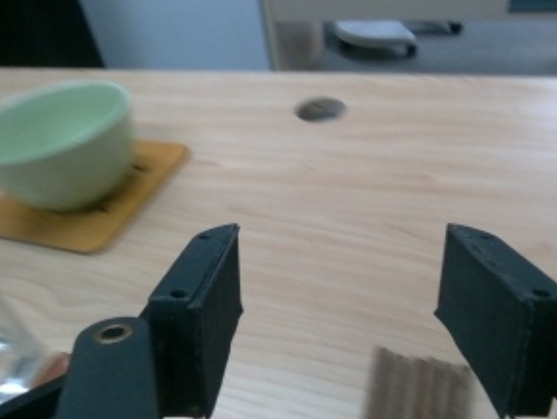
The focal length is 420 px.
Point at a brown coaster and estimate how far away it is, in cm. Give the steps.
Location: (415, 416)
Edges: (367, 402), (468, 417)
Apparent size = sqrt((468 - 367)^2 + (417 - 402)^2) = 102 px
Actual size: about 4.5 cm
Depth = focal length * actual size / apparent size = 420 * 4.5 / 102 = 18.5 cm
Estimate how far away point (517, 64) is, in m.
1.724
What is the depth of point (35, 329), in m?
0.252
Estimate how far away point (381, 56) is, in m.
1.929
